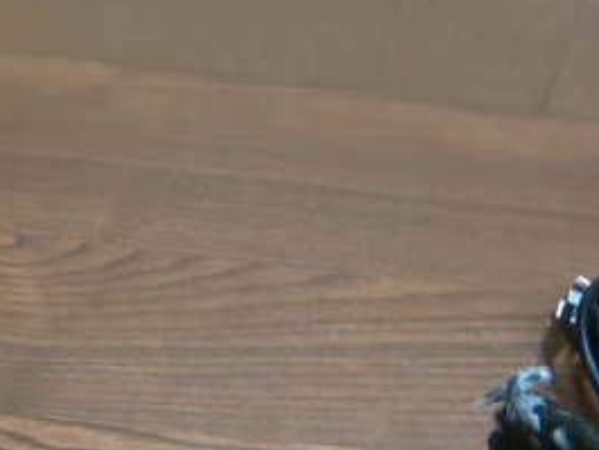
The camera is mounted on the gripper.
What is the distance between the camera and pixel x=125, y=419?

Estimated at 12.0in.

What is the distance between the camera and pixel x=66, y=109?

Estimated at 20.3in.

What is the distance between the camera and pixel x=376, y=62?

Estimated at 24.9in.

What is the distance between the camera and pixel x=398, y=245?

Estimated at 18.1in.

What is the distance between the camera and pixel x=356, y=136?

Estimated at 22.4in.

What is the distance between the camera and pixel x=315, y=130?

Estimated at 22.4in.

